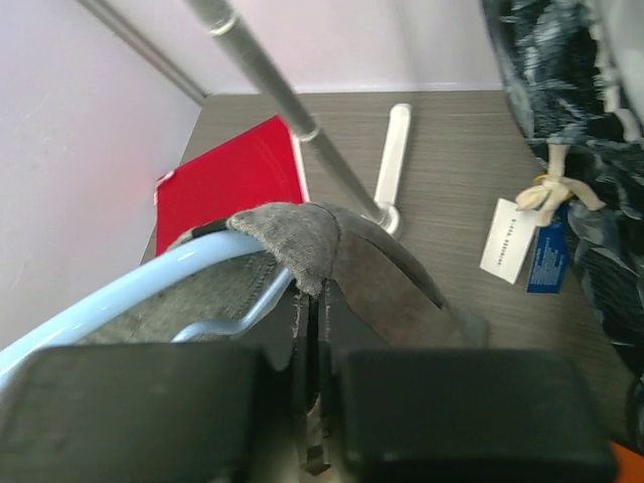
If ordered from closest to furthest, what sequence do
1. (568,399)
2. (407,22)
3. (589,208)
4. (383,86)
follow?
(568,399), (589,208), (407,22), (383,86)

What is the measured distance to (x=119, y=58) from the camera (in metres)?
0.696

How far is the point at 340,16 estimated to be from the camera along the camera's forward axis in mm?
527

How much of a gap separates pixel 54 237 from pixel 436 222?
624 millimetres

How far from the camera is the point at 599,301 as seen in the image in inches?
15.82

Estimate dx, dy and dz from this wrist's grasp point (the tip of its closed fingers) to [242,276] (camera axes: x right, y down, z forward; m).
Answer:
(-0.029, -0.004, 0.006)

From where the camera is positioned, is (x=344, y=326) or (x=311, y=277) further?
(x=311, y=277)

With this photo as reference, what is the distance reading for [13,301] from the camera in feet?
2.066

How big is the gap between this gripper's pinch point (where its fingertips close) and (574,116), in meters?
0.250

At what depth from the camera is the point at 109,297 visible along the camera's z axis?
4.66 inches

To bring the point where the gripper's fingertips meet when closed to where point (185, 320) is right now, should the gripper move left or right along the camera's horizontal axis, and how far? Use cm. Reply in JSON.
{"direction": "left", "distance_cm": 5.3}

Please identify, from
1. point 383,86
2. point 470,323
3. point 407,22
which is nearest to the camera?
point 470,323

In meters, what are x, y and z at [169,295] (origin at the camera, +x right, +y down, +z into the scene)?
(-0.061, 0.022, 0.156)

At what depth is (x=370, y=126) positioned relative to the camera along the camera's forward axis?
0.630 meters

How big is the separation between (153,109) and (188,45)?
149mm

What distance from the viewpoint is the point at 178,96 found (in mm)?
812

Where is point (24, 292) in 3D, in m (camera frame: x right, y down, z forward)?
(-0.491, 0.084, 0.640)

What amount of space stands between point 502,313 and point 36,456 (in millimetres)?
500

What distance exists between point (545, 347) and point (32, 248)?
0.760m

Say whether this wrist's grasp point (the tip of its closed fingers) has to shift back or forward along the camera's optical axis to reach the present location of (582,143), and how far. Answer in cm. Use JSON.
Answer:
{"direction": "forward", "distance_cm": 11.0}

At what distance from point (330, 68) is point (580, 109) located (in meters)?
0.439

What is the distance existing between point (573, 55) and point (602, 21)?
0.025 metres

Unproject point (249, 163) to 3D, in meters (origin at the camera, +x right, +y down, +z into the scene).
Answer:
(-0.135, -0.140, 0.713)

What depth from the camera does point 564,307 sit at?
0.440m

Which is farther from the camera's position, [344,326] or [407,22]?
[407,22]

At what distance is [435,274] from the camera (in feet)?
1.684

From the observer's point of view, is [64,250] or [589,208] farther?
[64,250]
